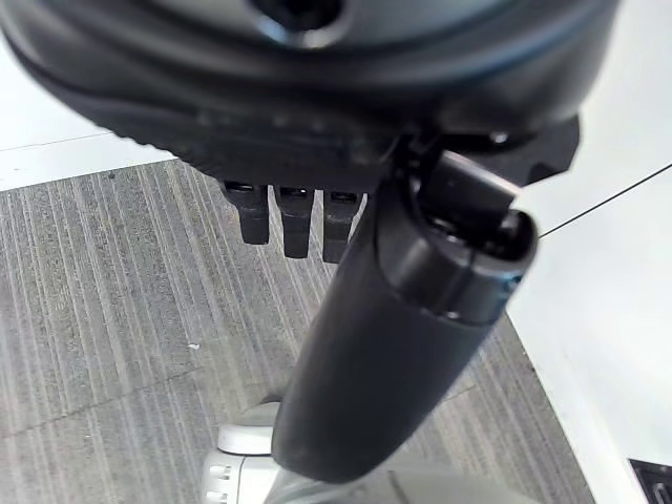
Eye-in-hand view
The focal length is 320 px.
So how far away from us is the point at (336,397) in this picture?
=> ~7.7 centimeters
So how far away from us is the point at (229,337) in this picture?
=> ~64.8 centimeters
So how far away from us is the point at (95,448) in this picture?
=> ~55.0 centimeters
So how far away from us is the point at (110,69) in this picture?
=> ~4.5 centimeters
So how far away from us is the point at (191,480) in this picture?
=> ~57.1 centimeters
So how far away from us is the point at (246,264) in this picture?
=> ~69.8 centimeters
